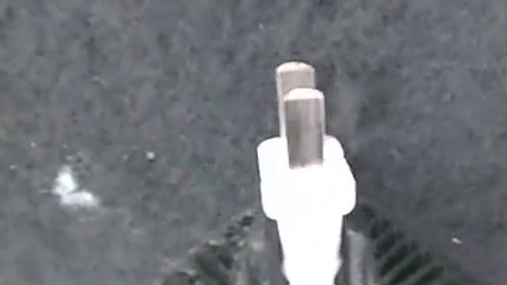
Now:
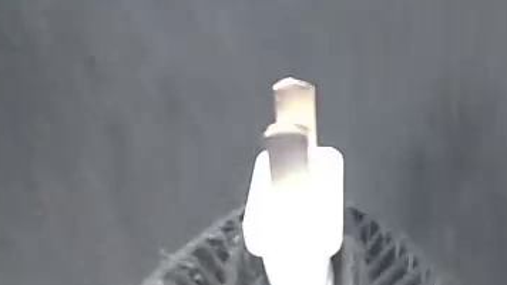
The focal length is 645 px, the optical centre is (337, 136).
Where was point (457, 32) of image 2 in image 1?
out of view
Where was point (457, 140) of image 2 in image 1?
out of view
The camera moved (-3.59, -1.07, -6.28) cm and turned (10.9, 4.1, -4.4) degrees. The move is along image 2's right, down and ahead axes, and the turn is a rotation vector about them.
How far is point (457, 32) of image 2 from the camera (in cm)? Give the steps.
In image 1: out of view, so can't triangulate
Depth ≈ 16.7 cm
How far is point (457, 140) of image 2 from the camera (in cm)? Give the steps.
In image 1: out of view, so can't triangulate
Depth ≈ 17.2 cm
